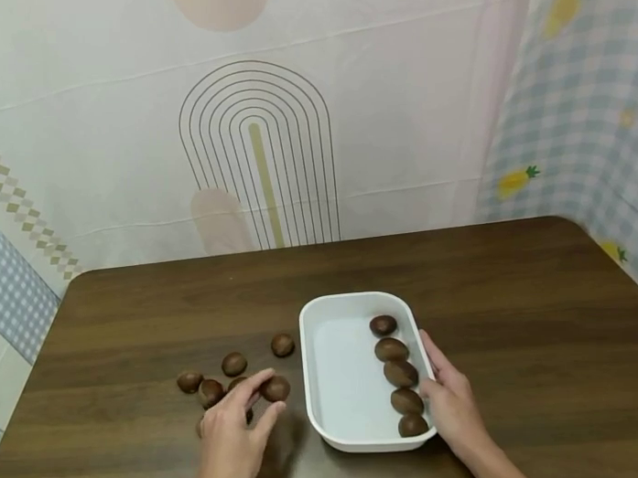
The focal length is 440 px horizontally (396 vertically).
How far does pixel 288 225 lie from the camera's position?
851 millimetres

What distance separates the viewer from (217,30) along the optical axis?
56.4 centimetres

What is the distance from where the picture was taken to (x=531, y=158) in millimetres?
805

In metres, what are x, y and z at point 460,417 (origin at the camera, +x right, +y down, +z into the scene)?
(0.153, 0.219, 0.523)

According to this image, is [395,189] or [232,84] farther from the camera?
[395,189]

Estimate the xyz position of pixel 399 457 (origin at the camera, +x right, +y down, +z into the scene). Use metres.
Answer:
(0.096, 0.298, 0.572)

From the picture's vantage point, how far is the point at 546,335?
717 mm

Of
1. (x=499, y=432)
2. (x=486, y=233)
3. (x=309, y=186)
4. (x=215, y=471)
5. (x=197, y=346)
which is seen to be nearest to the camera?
(x=215, y=471)

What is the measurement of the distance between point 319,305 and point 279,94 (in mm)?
369

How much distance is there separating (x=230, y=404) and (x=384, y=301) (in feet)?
1.003

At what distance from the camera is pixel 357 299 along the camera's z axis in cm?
70.9

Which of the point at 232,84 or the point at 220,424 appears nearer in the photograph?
the point at 220,424

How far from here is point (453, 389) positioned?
549 millimetres

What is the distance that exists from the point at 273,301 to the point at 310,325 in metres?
0.107

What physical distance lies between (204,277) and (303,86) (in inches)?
17.24

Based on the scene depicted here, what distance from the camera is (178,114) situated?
25.66 inches

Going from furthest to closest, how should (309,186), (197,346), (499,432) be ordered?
(309,186)
(197,346)
(499,432)

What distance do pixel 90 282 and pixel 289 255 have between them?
0.413 meters

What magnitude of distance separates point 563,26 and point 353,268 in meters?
0.510

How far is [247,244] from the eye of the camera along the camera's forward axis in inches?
34.54

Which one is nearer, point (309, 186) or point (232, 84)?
point (232, 84)

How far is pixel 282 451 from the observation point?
0.585 metres

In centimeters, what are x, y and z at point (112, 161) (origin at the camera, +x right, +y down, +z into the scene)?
(-35.0, -14.7, 69.4)
